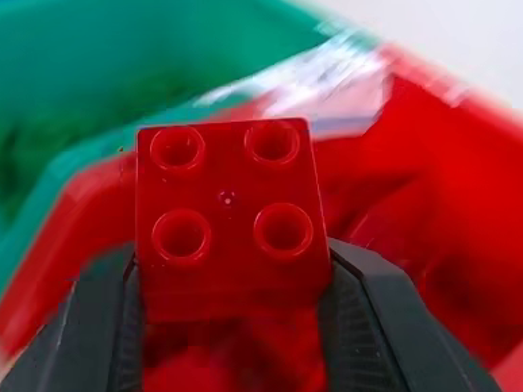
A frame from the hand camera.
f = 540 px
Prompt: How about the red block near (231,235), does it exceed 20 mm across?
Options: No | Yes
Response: Yes

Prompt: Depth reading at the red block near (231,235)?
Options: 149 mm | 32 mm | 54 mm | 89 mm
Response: 89 mm

